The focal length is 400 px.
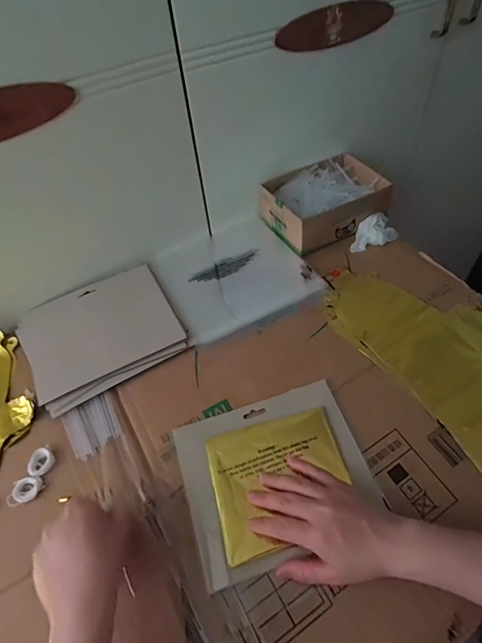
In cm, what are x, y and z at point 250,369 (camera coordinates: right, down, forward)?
(1.3, 6.2, 53.4)

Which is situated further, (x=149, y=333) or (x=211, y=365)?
(x=149, y=333)

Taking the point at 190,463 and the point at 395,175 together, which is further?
the point at 395,175

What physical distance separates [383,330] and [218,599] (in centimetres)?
36.3

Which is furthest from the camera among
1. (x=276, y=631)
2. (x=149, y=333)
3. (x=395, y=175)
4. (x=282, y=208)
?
(x=395, y=175)

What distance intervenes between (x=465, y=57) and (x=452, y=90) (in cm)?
10.6

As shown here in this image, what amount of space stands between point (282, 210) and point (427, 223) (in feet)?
2.563

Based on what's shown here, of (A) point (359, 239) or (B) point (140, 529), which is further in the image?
(A) point (359, 239)

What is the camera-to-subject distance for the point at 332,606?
379 millimetres

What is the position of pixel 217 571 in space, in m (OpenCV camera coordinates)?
(-0.022, 0.237, 0.398)

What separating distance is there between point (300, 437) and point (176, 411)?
15.3 centimetres

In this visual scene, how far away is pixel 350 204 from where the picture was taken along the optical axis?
0.625 m

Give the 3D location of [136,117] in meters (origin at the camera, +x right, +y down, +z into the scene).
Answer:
(-0.166, -0.325, 0.637)

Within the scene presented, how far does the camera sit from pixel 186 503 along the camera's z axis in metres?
0.435

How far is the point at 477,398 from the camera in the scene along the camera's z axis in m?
0.498

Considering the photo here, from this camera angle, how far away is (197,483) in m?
0.442

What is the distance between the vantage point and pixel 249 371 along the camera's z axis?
0.532m

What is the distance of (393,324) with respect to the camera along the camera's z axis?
1.814ft

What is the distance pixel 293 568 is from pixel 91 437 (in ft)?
0.860

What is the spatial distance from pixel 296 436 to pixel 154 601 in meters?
0.205

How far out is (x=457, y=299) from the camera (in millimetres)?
571

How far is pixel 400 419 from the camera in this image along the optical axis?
471 mm

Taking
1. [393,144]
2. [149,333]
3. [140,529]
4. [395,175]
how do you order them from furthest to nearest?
[395,175] → [393,144] → [149,333] → [140,529]
